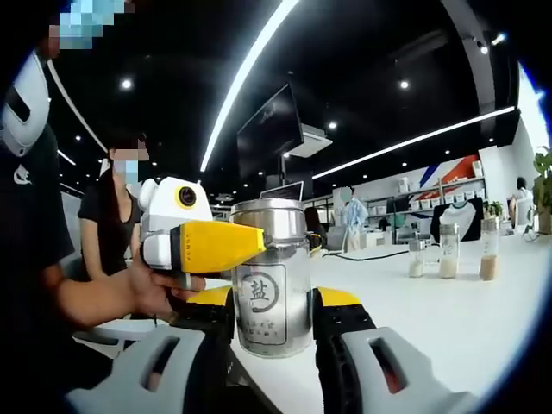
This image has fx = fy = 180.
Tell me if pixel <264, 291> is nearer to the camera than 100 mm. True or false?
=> True
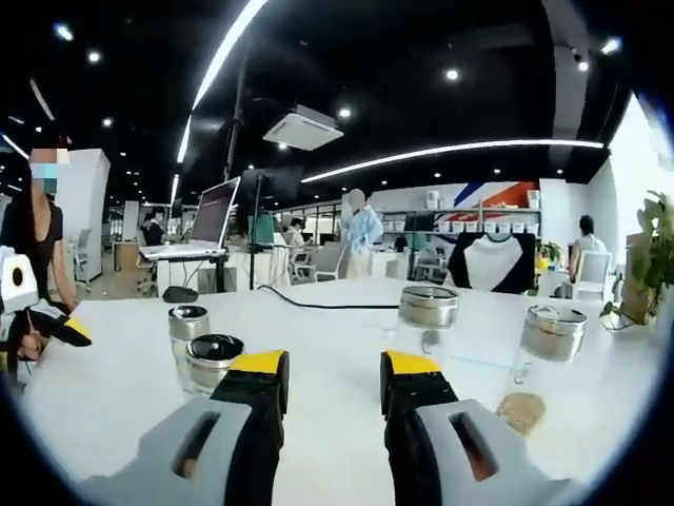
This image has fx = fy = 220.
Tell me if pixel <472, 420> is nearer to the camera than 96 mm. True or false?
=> True
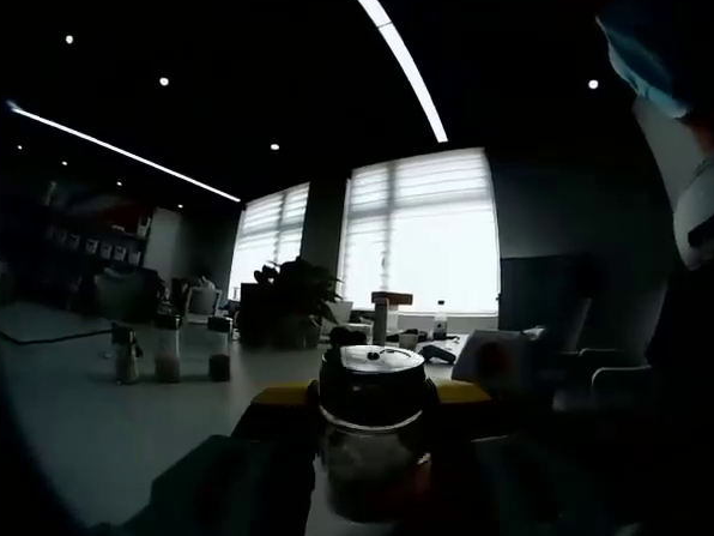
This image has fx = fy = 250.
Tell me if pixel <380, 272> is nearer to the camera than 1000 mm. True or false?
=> False
